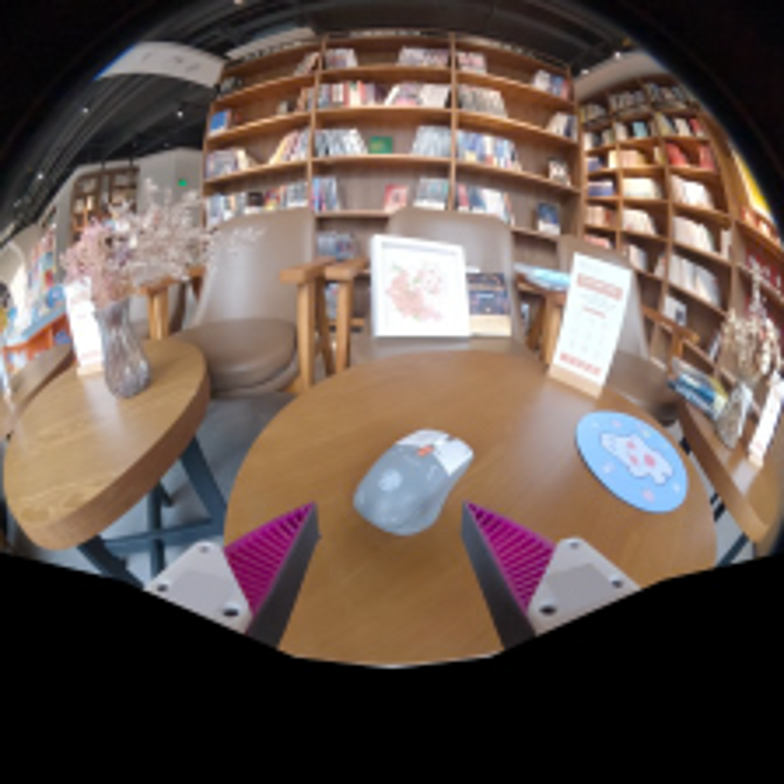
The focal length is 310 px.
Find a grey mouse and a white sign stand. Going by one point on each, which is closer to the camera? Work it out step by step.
Grey mouse: at (407, 488), depth ~ 23.1 cm
White sign stand: at (596, 295), depth ~ 38.4 cm
Depths: 23.1 < 38.4
Answer: grey mouse
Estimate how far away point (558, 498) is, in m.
0.253
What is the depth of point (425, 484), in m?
0.233
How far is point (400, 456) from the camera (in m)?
0.252
